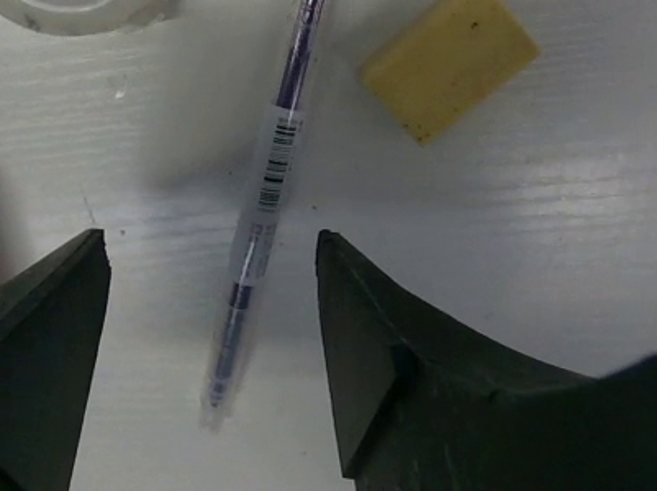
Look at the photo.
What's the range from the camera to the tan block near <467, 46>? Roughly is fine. The range from the camera to the tan block near <467, 46> is 0.14 meters.
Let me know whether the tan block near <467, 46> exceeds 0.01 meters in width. Yep
